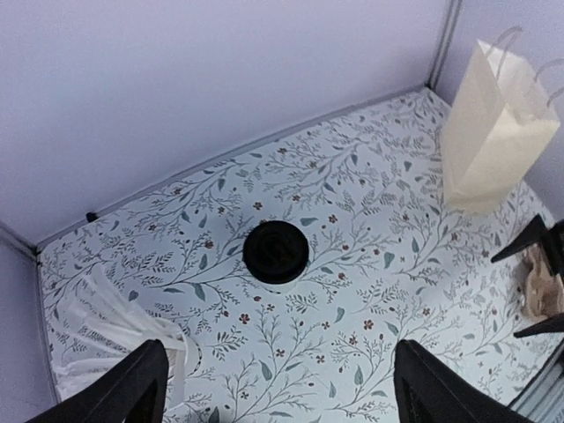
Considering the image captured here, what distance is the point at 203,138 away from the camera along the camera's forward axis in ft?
1.949

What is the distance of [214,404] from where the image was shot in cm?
38.3

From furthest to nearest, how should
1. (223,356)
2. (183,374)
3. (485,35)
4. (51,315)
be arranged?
(485,35)
(51,315)
(223,356)
(183,374)

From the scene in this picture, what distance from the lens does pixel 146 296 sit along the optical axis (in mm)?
479

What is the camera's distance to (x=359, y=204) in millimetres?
558

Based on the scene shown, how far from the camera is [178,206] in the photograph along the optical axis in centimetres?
57.6

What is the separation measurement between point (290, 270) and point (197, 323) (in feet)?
0.649

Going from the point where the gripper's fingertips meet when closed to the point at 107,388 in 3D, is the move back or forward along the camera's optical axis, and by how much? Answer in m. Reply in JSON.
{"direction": "back", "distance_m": 0.034}

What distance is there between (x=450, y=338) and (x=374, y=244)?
0.713ft

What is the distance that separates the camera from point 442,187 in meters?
0.570

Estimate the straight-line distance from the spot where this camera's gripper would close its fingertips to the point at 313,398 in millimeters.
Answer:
375

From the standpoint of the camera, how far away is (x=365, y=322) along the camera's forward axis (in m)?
0.441

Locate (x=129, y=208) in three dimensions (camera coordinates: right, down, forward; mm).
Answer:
(-315, 3, 580)

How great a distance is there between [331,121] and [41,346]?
2.712ft

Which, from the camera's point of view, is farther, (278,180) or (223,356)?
(278,180)

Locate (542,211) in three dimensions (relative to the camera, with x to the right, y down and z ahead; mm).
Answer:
(620, 11, 521)

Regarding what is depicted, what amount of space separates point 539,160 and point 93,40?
951 millimetres

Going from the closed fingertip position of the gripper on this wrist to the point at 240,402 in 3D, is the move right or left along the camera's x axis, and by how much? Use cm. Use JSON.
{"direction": "left", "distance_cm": 6.0}

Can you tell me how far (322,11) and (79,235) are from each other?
0.674 metres

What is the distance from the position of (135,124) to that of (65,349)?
1.459 ft

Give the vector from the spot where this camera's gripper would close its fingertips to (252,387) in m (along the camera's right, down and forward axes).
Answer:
(-0.041, 0.220, 0.303)

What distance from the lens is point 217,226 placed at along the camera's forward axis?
21.62 inches

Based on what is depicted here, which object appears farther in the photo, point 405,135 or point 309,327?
point 405,135

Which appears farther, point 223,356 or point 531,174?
point 531,174

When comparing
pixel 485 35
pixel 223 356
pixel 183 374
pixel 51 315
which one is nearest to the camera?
pixel 183 374

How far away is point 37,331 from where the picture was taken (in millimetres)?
456

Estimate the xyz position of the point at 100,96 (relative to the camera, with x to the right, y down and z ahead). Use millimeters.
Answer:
(-297, -183, 413)
